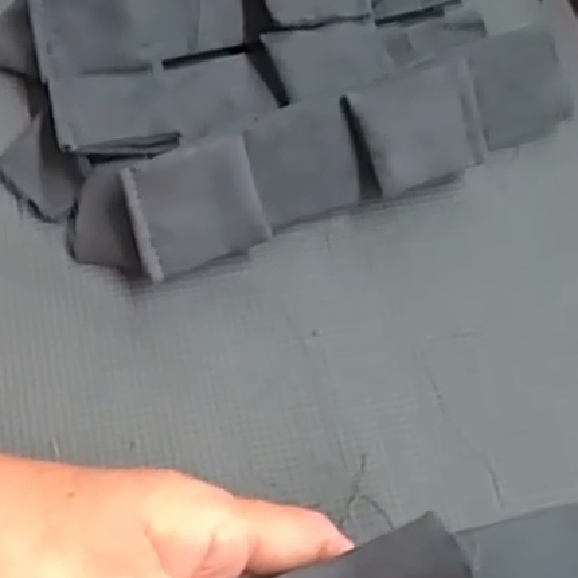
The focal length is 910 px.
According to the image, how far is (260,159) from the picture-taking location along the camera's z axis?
14.14 inches

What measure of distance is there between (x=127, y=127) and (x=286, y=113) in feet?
0.214

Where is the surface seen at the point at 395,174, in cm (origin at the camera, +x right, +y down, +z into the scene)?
(4.1, -4.6, 36.5)

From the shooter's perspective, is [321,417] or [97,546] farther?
[321,417]

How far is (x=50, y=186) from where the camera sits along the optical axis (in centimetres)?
37.5

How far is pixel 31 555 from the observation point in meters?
0.182

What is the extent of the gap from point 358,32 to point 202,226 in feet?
0.425

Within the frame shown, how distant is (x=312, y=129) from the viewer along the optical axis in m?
0.360

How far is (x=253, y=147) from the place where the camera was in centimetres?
35.6

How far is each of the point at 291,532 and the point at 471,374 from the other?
0.149 meters

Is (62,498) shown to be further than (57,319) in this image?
No

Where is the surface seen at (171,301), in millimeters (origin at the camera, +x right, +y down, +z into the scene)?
(-48, 5, 368)

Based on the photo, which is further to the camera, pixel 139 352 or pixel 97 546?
pixel 139 352

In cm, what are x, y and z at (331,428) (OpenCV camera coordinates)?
(1.5, 5.3, 35.3)

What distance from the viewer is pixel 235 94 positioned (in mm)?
392

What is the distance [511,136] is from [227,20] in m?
0.135

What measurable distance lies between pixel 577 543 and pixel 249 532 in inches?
3.19

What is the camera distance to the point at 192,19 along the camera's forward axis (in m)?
0.400

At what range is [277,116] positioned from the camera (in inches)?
14.33

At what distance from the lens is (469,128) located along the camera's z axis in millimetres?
379

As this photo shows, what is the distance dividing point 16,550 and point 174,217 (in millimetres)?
184
